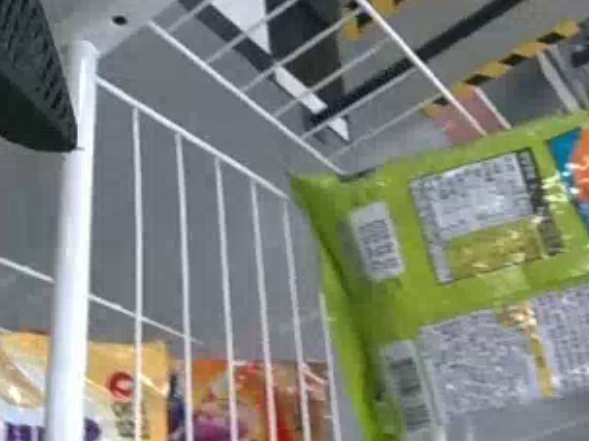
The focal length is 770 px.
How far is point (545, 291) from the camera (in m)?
0.37
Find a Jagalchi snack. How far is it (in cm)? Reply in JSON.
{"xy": [562, 254], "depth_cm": 37.6}
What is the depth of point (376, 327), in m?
0.39
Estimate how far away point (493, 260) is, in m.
0.38
